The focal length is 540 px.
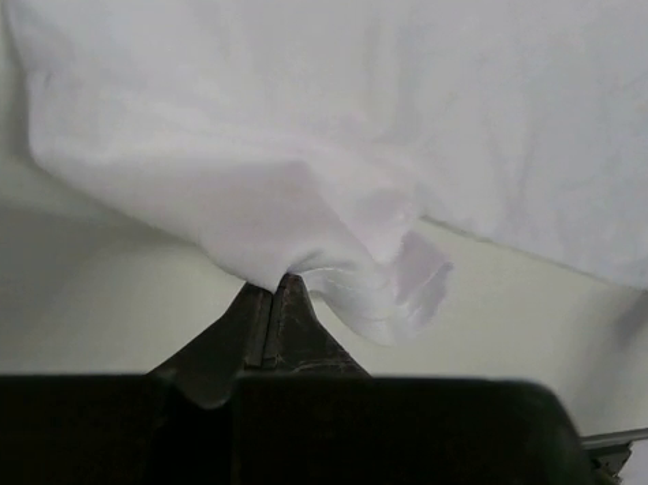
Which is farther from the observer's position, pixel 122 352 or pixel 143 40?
pixel 122 352

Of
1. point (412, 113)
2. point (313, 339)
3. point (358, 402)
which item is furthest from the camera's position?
point (412, 113)

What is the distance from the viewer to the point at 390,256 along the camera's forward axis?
0.870ft

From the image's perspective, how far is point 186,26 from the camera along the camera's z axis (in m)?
0.18

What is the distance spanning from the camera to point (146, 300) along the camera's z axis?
223 mm

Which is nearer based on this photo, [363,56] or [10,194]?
[10,194]

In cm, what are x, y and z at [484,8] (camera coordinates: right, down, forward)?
(7.4, -10.7, 24.5)

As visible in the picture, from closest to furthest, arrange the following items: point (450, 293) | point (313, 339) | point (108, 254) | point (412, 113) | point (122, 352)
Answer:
point (313, 339)
point (108, 254)
point (122, 352)
point (412, 113)
point (450, 293)

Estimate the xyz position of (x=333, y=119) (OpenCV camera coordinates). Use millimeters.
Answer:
(4, -53, 229)

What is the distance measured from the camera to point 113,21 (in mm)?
167

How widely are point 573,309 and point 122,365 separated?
13.24 inches

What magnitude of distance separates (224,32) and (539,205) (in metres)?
0.23

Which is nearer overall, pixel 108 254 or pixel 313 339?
pixel 313 339

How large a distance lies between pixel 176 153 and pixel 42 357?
0.327 feet

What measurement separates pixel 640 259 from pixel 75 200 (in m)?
0.42

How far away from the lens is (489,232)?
0.32 meters

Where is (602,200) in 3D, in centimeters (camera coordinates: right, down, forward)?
(18.9, -2.9, 37.2)

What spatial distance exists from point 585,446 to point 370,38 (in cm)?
50.0

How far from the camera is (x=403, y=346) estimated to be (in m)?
0.33

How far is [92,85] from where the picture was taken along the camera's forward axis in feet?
0.56

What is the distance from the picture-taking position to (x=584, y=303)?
424 millimetres

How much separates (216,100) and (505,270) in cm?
22.8

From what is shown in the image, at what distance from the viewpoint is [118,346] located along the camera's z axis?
0.740ft
